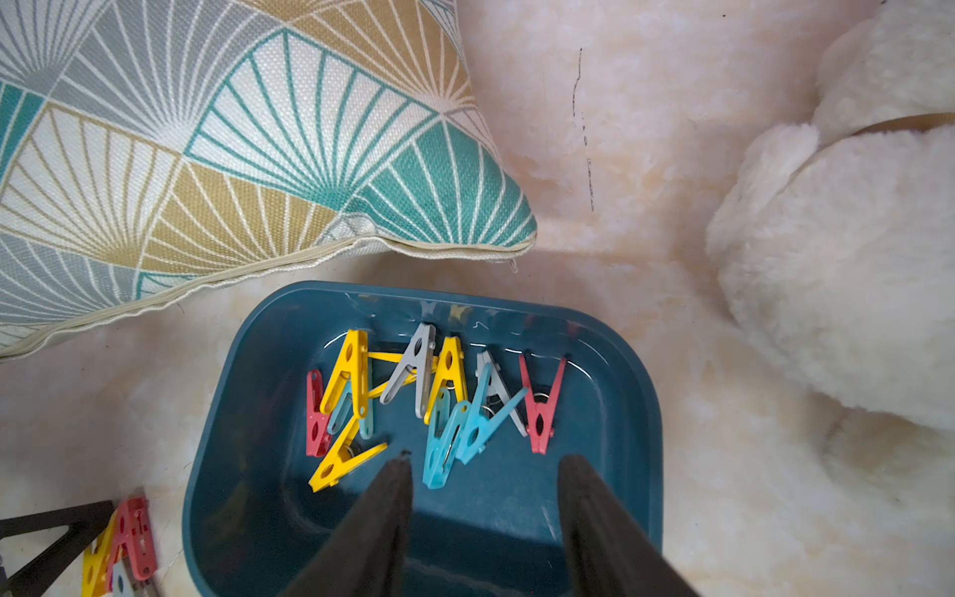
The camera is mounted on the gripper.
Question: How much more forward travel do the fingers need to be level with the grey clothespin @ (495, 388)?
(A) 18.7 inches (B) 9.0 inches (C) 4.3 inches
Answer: C

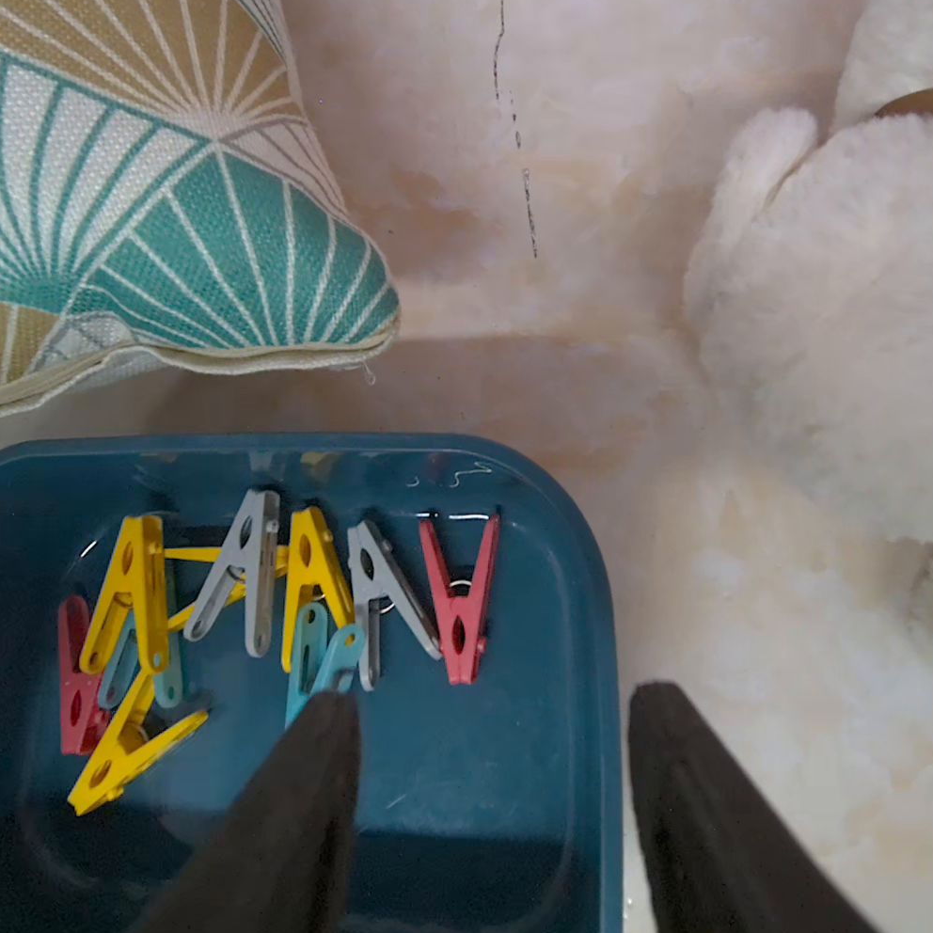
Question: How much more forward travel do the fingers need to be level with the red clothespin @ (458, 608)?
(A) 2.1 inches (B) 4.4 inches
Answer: B

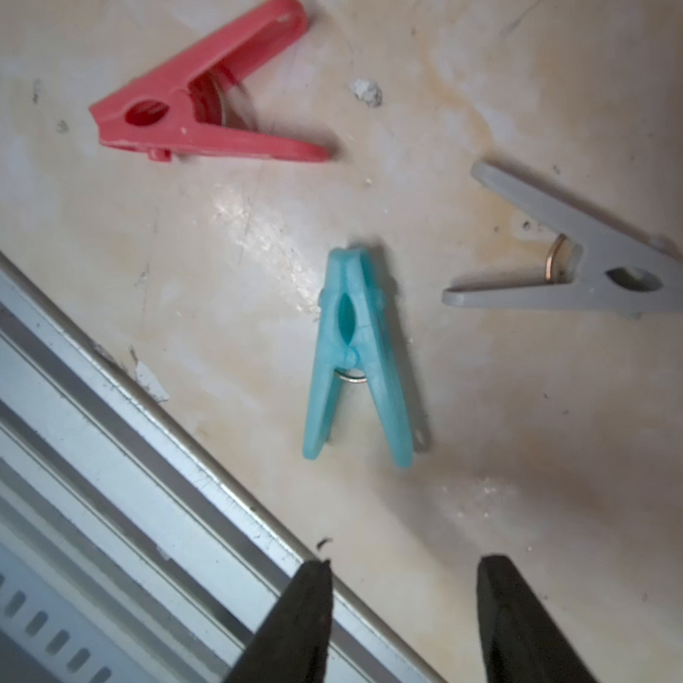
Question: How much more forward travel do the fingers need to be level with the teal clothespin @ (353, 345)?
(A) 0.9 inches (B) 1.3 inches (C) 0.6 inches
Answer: B

